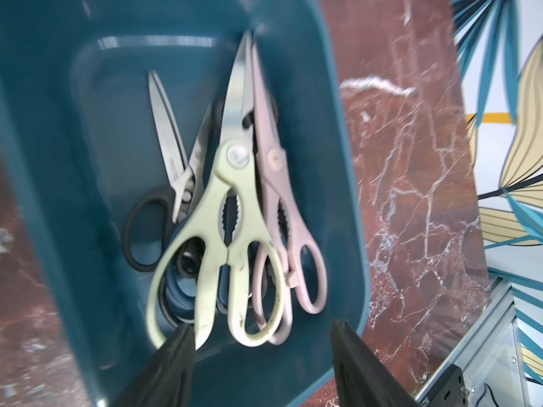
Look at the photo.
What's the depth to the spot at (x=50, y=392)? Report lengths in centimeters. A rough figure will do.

approximately 13 centimetres

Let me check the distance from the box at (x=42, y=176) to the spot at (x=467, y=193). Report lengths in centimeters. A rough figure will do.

approximately 49 centimetres

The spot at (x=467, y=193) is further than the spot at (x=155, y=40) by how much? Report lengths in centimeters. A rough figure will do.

approximately 22 centimetres

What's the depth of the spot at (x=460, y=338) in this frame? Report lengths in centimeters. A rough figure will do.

approximately 37 centimetres

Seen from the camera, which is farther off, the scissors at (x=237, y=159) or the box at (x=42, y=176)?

the scissors

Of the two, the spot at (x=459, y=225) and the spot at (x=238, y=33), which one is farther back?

the spot at (x=459, y=225)

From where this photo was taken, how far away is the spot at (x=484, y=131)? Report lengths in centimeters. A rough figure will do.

approximately 41 centimetres

